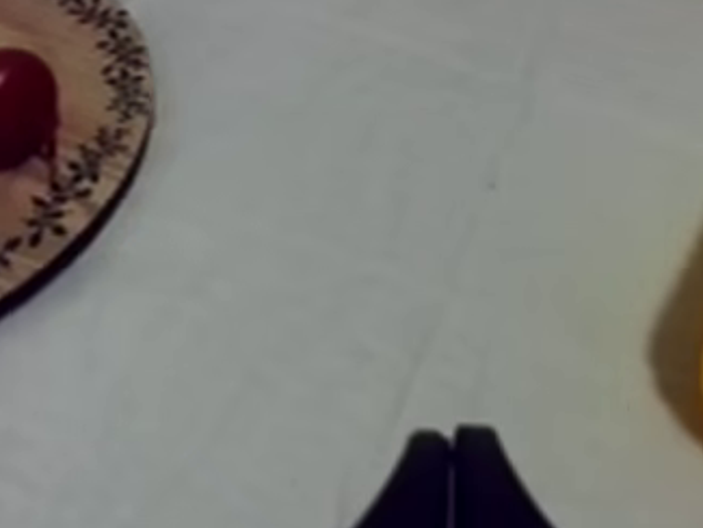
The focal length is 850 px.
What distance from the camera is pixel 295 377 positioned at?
305 mm

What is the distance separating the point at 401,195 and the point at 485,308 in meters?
0.068

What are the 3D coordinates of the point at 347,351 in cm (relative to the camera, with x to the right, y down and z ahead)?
(-0.2, 3.3, 31.6)

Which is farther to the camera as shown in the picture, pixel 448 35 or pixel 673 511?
pixel 448 35

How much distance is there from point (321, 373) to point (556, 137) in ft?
0.648

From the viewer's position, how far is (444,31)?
1.558 ft

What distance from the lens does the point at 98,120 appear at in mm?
366

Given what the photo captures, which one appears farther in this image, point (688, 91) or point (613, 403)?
point (688, 91)

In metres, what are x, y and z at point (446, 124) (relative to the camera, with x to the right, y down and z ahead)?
(0.047, -0.070, 0.416)

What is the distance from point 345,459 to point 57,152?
0.601 ft

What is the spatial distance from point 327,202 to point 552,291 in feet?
0.343

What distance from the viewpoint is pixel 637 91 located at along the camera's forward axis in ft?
1.535

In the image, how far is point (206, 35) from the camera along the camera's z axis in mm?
436

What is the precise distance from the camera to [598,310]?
35.0 cm

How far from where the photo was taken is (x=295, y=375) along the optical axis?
30.5cm

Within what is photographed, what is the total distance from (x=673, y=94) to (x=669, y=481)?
26.9 cm

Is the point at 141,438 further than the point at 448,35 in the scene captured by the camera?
No

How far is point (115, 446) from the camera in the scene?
274 millimetres

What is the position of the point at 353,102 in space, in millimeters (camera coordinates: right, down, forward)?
(0, -80, 416)

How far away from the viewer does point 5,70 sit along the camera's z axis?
32.8 centimetres

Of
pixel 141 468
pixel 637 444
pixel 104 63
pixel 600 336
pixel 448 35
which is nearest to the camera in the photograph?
pixel 141 468

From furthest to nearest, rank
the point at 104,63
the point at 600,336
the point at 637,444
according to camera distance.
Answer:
the point at 104,63, the point at 600,336, the point at 637,444

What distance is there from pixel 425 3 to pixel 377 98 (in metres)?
0.105
